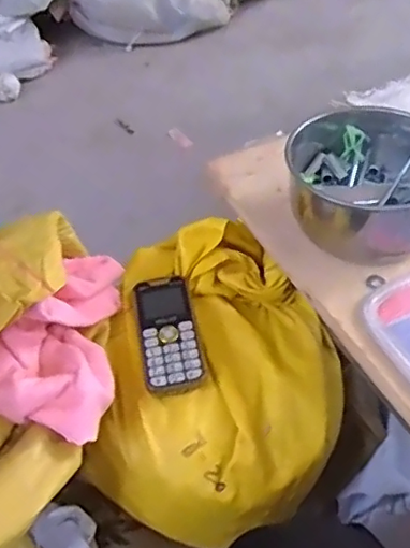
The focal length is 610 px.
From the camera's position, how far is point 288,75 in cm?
183.5

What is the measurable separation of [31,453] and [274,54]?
5.448 ft

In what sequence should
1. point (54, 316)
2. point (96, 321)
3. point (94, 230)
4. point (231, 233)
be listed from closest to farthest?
point (54, 316), point (96, 321), point (231, 233), point (94, 230)

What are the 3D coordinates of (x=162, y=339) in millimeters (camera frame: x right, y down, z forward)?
(-40, 62, 593)

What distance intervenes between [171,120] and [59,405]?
3.978 ft

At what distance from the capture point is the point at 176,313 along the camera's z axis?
60.8 cm

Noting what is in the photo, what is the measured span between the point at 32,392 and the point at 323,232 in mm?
304

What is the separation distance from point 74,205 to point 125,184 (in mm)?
144

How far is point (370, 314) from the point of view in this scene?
538 millimetres

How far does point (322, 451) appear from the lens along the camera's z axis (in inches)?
22.26

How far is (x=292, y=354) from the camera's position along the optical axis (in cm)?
61.3

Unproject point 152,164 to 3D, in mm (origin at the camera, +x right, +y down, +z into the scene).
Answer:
(-141, -297, 1639)

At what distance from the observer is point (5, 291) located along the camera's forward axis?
0.523 meters

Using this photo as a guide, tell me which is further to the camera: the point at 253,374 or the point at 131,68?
the point at 131,68

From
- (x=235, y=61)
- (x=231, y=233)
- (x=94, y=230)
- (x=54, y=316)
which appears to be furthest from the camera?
(x=235, y=61)

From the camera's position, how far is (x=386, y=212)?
55.7 centimetres

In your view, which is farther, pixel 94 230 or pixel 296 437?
pixel 94 230

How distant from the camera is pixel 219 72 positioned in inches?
70.69

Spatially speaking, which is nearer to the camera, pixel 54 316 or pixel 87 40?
pixel 54 316

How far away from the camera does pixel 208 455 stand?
55.2 centimetres

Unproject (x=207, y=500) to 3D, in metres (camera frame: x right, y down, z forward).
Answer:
(0.003, 0.197, 0.550)

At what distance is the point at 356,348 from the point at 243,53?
5.181 feet

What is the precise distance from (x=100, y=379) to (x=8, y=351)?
95mm
